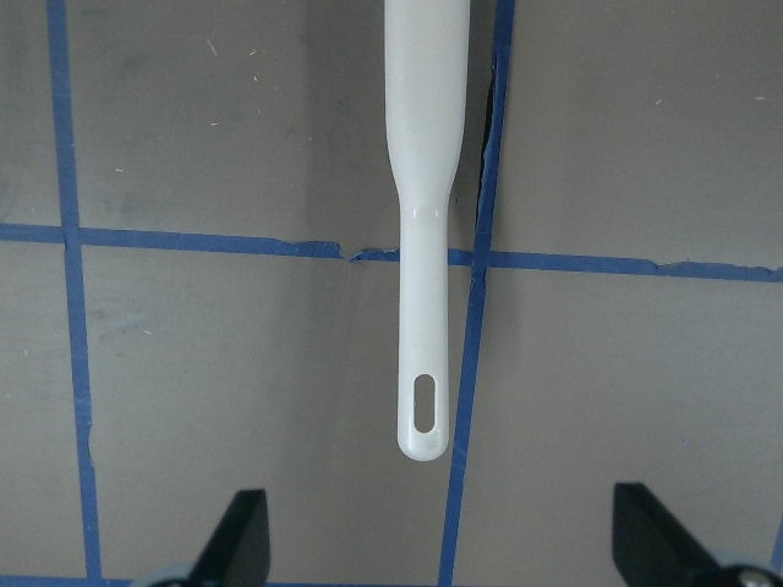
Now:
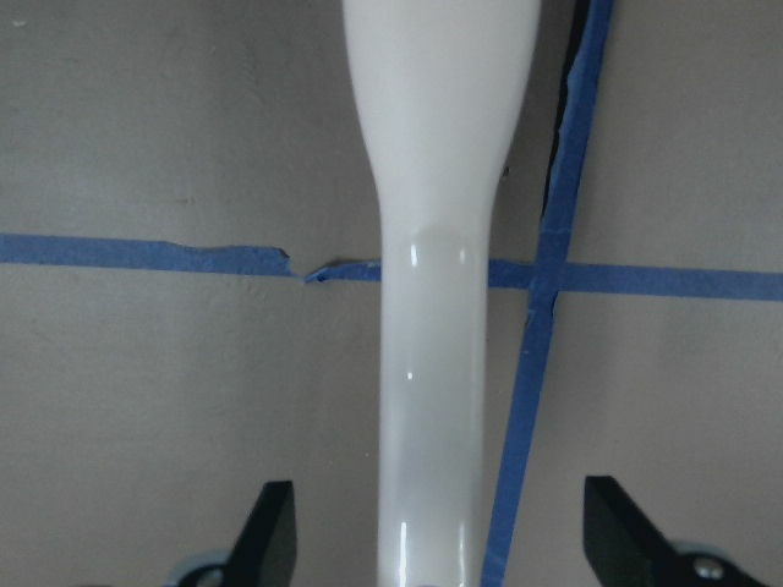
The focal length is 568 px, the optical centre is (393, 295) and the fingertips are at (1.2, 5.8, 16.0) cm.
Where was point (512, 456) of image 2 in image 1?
[467, 372]
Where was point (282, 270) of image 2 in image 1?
[336, 255]
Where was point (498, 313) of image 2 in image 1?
[455, 281]
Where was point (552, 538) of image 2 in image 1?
[493, 434]
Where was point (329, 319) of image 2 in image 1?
[361, 284]
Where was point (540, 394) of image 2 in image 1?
[481, 330]
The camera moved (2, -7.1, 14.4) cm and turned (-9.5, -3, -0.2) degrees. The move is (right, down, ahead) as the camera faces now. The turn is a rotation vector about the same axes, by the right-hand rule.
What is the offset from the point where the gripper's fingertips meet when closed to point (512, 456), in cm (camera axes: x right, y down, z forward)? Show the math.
Same point in image 1: (467, 372)
Lens distortion: small
With the camera's turn undone = (467, 372) rotated by (9.5, 3, 0.2) degrees = (497, 278)
Parallax in y = 278 - 456 = -178 px
Pixels from centre = 278 - 295 = -17 px
Depth = (focal length × move down - pixels from centre × move ahead) / parallax = (568 × (-7.1) - (-17) × 14.4) / (-178) = (-4032.8 - (-244.8)) / (-178) = -3788 / (-178) = 21.3 cm
Right of the camera = (x - centre x) × depth / focal length = (512 - 393) × 21.3 / 568 = 4.5 cm
Down from the camera = (y - centre y) × depth / focal length = (456 - 295) × 21.3 / 568 = 6.0 cm
Offset = (right, down, depth) - fingertips = (4.5, 6.0, 21.3) - (1.2, 5.8, 16.0) = (3.3, 0.2, 5.3) cm
Between the fingers? no
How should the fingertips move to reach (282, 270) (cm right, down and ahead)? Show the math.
Same point in image 1: (336, 255)
Lens distortion: small
With the camera's turn undone = (336, 255) rotated by (9.5, 3, 0.2) degrees = (365, 159)
Parallax in y = 159 - 270 = -111 px
Pixels from centre = 159 - 295 = -136 px
Depth = (focal length × move down - pixels from centre × move ahead) / parallax = (568 × (-7.1) - (-136) × 14.4) / (-111) = (-4032.8 - (-1958.4)) / (-111) = -2074.4 / (-111) = 18.7 cm
Right of the camera = (x - centre x) × depth / focal length = (282 - 393) × 18.7 / 568 = -3.7 cm
Down from the camera = (y - centre y) × depth / focal length = (270 - 295) × 18.7 / 568 = -0.8 cm
Offset = (right, down, depth) - fingertips = (-3.7, -0.8, 18.7) - (1.2, 5.8, 16.0) = (-4.9, -6.6, 2.7) cm
Between the fingers? no
